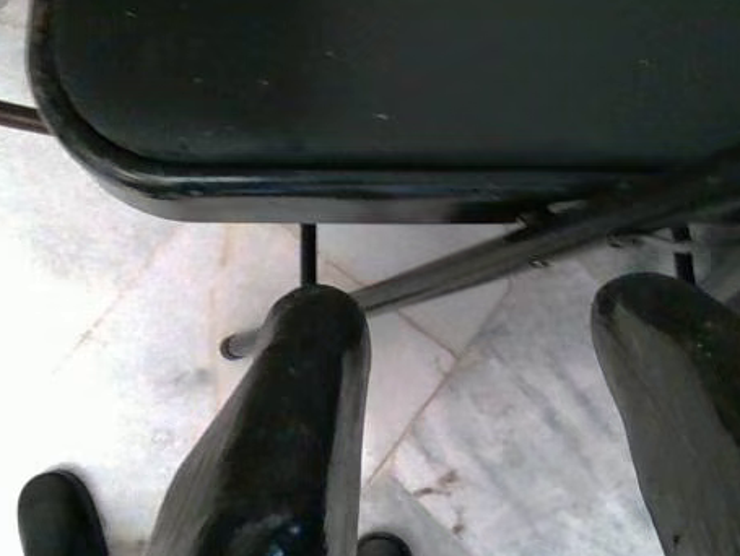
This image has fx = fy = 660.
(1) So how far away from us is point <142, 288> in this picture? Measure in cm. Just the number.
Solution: 69.3
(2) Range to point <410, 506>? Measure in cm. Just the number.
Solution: 65.2
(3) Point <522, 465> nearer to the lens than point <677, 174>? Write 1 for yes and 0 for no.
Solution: 0
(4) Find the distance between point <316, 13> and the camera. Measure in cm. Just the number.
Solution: 30.1
